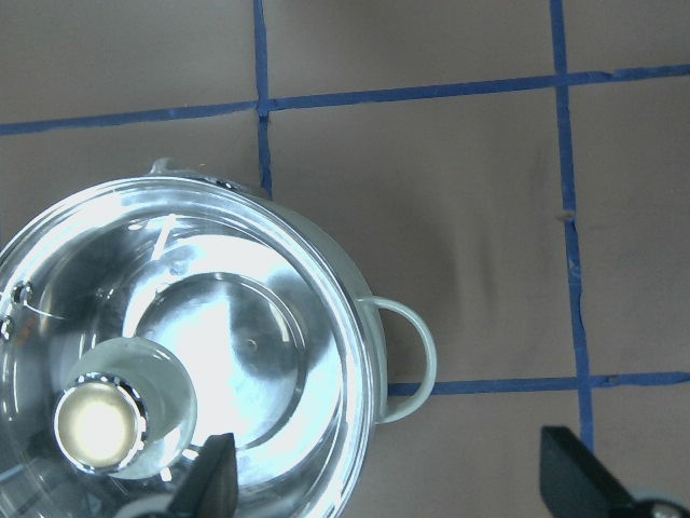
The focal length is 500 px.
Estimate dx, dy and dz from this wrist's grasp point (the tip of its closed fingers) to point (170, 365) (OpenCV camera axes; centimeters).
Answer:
(-10.3, -0.4, 9.5)

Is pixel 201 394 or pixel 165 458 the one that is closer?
pixel 165 458

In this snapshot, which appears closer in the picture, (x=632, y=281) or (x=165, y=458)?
(x=165, y=458)

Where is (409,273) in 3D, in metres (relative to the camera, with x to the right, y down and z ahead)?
(0.046, 0.014, 0.398)

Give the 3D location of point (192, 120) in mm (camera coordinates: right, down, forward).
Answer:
(-134, -114, 418)

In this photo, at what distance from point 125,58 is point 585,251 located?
1.351ft

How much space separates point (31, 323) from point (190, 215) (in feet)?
0.40

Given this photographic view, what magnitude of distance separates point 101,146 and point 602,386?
45.2 centimetres

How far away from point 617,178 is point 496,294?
12.9 cm

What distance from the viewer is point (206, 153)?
416mm

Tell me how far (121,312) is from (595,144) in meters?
0.38

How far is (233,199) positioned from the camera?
0.28m

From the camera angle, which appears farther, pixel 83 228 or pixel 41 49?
pixel 41 49

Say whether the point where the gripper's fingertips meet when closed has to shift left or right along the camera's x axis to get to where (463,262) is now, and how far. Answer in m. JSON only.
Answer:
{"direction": "right", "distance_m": 0.077}

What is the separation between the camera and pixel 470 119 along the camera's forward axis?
0.40 m

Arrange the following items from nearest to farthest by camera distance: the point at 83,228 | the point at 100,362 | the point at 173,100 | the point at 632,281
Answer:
the point at 100,362 < the point at 83,228 < the point at 632,281 < the point at 173,100

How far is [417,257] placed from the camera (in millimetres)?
398

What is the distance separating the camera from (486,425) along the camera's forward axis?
0.39 m

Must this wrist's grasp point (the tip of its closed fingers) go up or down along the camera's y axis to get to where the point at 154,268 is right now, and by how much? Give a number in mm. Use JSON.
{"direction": "up", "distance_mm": 51}

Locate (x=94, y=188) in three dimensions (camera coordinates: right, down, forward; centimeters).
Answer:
(-14.7, -3.9, 28.4)

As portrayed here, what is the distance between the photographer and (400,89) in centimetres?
40.3

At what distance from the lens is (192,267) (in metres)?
0.36

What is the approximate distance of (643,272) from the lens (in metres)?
0.38

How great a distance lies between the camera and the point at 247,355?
368 mm

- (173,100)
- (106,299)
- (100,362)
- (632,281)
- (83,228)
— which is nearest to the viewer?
(100,362)

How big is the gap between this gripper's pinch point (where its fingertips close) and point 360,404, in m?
0.11

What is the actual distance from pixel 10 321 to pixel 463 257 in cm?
31.0
